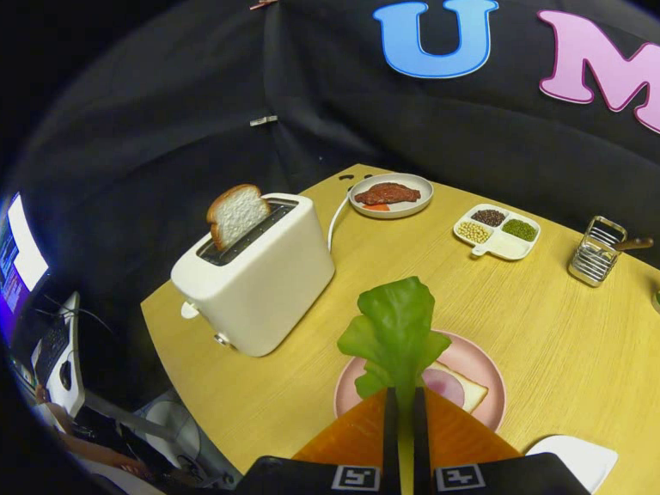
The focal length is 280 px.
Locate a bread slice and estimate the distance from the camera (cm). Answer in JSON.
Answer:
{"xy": [237, 214], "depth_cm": 33.2}

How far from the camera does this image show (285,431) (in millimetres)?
285

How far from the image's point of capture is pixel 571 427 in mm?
168

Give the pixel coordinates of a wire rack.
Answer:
(596, 251)

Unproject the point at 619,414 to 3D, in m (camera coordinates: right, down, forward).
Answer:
(0.339, 0.235, 0.139)

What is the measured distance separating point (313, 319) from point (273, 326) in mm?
78

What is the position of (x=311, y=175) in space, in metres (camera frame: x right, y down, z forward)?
(-0.086, -0.325, 1.093)

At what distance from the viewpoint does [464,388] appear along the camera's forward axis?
0.794 feet

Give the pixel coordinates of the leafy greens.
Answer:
(394, 330)

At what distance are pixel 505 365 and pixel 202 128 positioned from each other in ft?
3.617

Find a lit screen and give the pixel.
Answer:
(19, 255)

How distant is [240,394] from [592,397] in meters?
0.490

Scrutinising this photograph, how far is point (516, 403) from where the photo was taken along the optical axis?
0.229m

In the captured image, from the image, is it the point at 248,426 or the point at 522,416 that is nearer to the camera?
the point at 522,416

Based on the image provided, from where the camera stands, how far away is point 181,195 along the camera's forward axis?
34.86 inches

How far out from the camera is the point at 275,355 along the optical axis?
1.279 feet

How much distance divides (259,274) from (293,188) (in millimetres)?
865

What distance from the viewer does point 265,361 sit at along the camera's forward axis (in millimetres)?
385

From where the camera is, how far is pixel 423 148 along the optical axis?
697 mm

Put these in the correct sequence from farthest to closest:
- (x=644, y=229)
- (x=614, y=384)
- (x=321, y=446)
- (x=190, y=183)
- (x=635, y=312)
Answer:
(x=190, y=183) > (x=644, y=229) > (x=635, y=312) > (x=614, y=384) > (x=321, y=446)

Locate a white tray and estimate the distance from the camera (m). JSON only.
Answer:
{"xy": [581, 460], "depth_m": 0.119}

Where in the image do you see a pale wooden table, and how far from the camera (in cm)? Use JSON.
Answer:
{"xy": [565, 353], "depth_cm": 25.1}

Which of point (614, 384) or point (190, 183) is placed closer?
point (614, 384)
